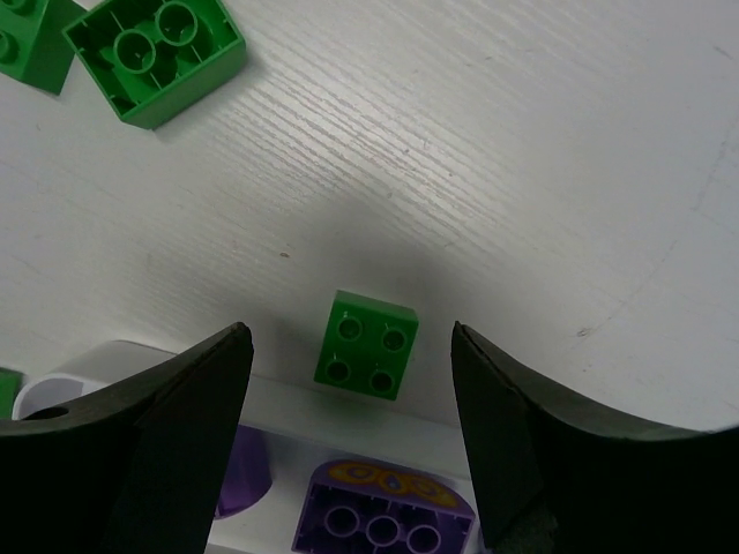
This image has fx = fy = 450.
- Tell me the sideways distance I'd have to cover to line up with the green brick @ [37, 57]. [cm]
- 10.3 cm left
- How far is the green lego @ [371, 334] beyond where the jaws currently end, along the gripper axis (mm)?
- 6 mm
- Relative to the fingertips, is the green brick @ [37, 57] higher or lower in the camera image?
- higher
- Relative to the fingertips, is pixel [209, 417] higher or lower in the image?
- lower
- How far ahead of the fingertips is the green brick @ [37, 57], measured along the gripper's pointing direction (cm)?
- 6.8 cm
